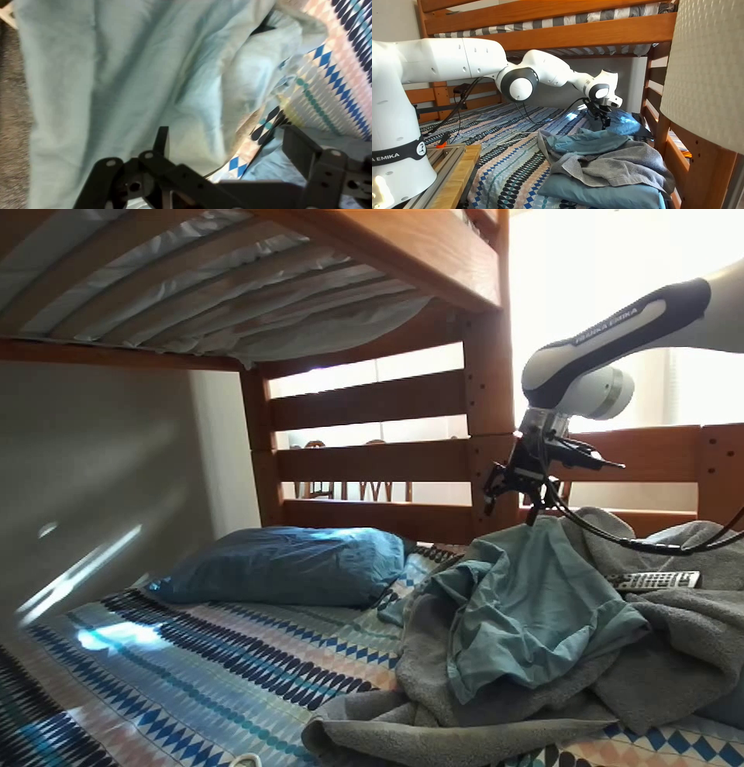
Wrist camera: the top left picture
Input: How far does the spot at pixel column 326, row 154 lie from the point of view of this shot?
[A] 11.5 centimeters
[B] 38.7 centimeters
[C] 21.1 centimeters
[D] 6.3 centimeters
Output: [A] 11.5 centimeters
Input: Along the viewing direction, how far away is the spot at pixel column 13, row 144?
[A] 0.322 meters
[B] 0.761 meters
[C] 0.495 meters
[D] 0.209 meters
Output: [D] 0.209 meters
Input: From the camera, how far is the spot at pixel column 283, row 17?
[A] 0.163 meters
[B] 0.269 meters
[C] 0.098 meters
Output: [B] 0.269 meters
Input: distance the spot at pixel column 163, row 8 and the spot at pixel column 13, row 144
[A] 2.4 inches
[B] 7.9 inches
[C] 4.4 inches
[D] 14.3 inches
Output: [B] 7.9 inches
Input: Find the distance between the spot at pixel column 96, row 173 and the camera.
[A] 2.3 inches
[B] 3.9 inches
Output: [B] 3.9 inches
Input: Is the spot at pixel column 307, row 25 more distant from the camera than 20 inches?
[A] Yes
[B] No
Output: [B] No
